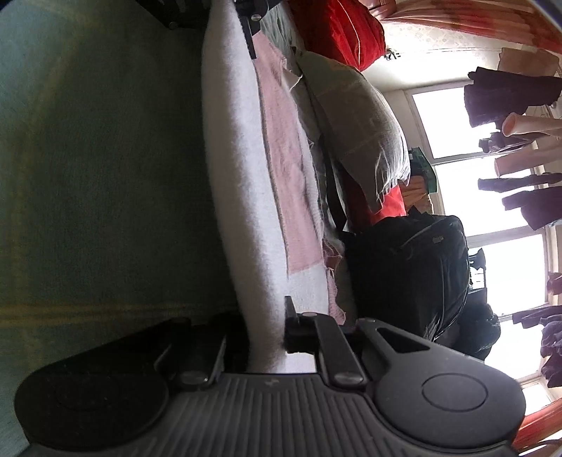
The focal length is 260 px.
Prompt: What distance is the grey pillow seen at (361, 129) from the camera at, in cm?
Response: ~54.4 centimeters

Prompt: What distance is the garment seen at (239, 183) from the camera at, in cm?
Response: ~9.6 centimeters

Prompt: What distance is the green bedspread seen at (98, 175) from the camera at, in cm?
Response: ~9.9 centimeters

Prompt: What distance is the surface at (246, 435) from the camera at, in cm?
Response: ~3.9 centimeters

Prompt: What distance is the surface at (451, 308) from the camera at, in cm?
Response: ~51.2 centimeters

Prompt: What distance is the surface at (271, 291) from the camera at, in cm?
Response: ~9.6 centimeters

